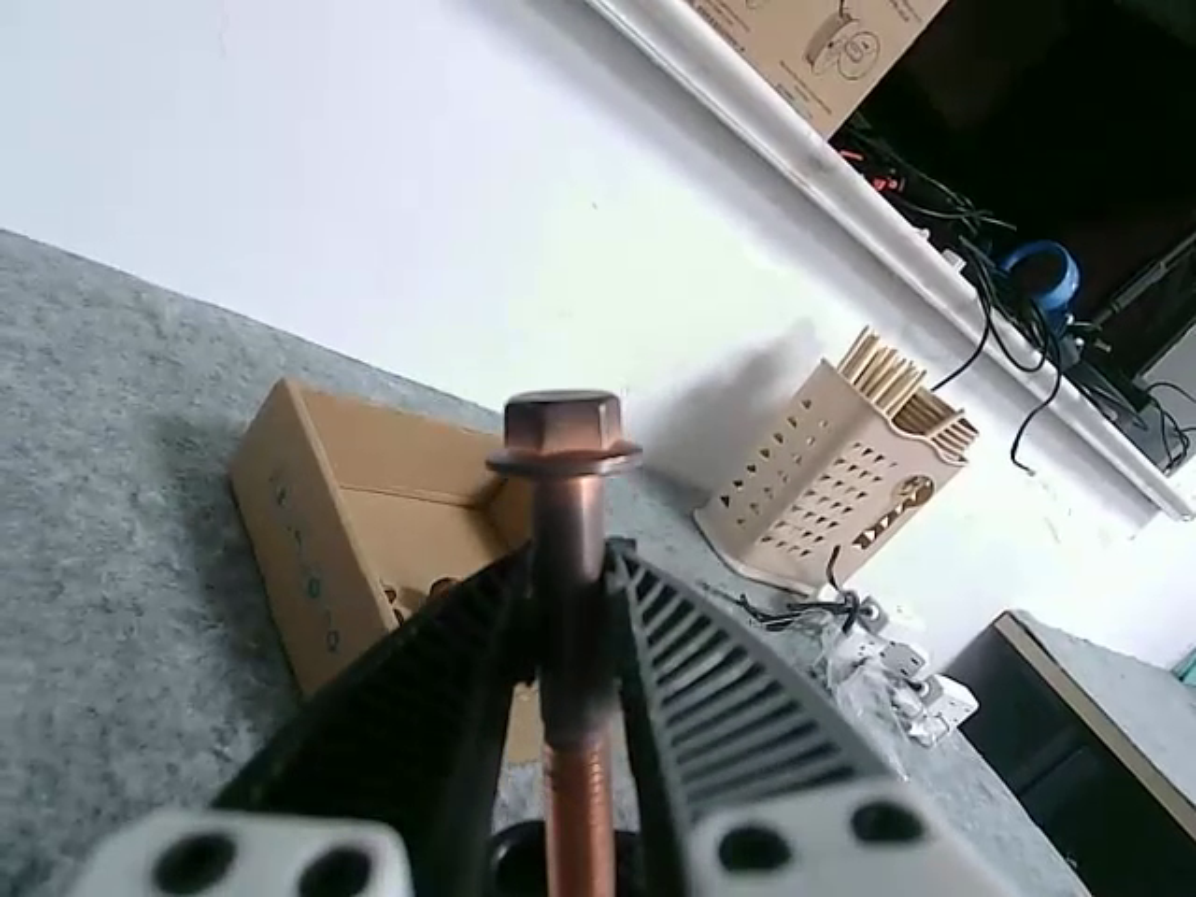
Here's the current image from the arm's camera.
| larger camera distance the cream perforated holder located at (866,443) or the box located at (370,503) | cream perforated holder |
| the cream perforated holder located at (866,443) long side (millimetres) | 200 |
